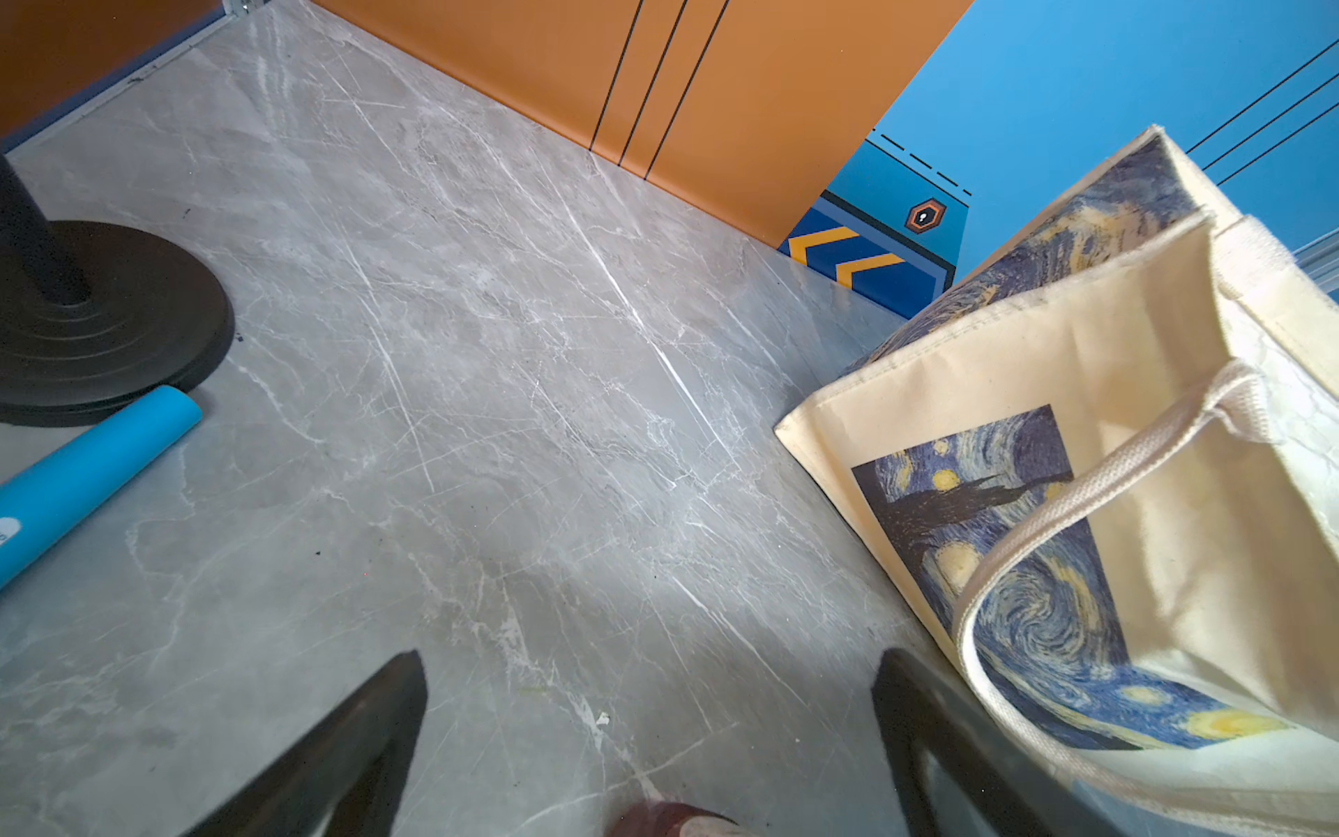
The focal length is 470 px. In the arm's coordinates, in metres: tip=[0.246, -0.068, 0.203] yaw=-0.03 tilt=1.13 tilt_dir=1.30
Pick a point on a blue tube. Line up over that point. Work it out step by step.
Blue tube: at (150, 428)
Where the gripper would land: (484, 723)
Error right in the image: about -0.177 m
Error up in the image: about 0.107 m
Image right, in the arm's axes = (cos(yaw), sin(yaw)) = (cos(-0.03), sin(-0.03)) = (1.000, -0.030)
Image up, in the arm's axes = (-sin(yaw), cos(yaw)) = (0.030, 1.000)
Move = error right * image right + error up * image up = -0.177 * (1.000, -0.030) + 0.107 * (0.030, 1.000) = (-0.174, 0.112) m
New position = tip + move = (0.246, -0.068) + (-0.174, 0.112) = (0.072, 0.044) m
Distance to move = sqrt((-0.174)^2 + 0.112^2) = 0.207 m
Lined up before moving (within 0.02 m)? 0.207 >= 0.02, so no
